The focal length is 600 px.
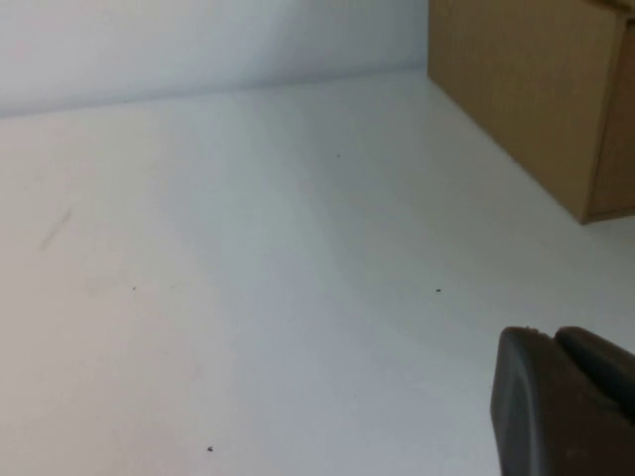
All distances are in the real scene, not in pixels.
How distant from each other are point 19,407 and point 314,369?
0.155 metres

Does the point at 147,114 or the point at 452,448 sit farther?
the point at 147,114

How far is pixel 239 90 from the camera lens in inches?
26.66

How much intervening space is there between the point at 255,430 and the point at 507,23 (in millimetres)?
351

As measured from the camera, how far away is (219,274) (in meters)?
0.398

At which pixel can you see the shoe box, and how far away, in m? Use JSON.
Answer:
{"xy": [526, 90], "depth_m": 0.444}

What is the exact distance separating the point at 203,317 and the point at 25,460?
0.119 meters

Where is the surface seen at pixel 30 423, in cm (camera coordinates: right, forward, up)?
(-14.1, 30.6, -9.0)

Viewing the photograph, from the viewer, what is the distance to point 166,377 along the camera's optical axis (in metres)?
0.325

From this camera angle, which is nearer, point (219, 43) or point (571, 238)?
point (571, 238)

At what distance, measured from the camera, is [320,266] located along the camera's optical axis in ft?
1.302

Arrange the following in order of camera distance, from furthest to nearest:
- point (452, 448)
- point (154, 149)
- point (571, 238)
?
1. point (154, 149)
2. point (571, 238)
3. point (452, 448)

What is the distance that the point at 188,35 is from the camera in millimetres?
623

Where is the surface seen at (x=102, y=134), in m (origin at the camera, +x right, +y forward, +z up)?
(-0.208, 0.606, 0.112)

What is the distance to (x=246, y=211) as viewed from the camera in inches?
18.19

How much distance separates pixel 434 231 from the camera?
0.420 meters

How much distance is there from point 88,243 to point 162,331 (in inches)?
4.93

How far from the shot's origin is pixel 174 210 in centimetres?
47.0

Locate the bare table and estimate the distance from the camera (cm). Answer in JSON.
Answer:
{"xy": [249, 297], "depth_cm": 37.5}
